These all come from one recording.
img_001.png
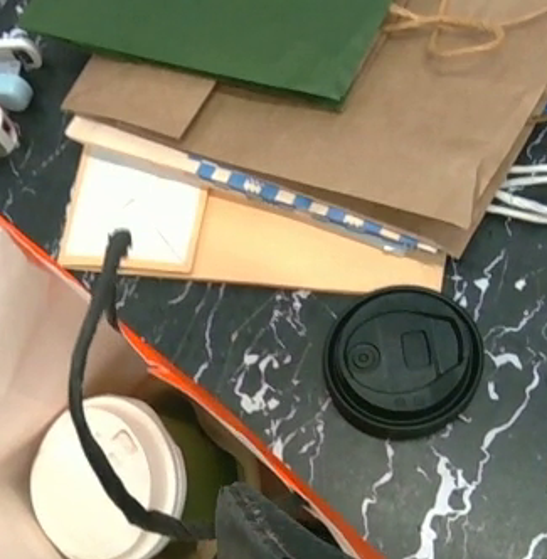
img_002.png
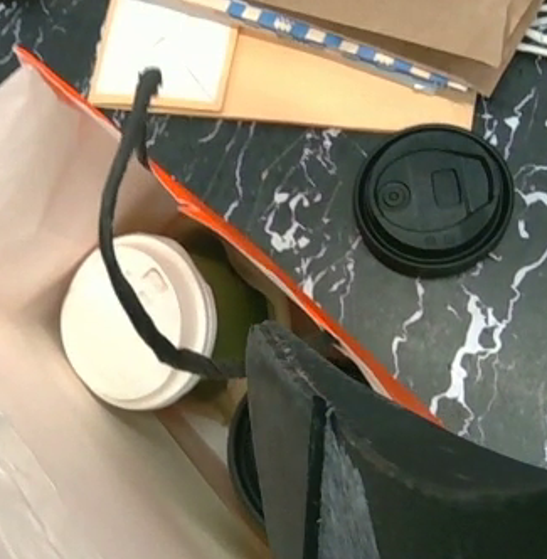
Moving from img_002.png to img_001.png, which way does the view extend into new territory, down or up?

up

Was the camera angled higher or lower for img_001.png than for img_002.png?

higher

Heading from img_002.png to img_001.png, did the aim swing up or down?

up

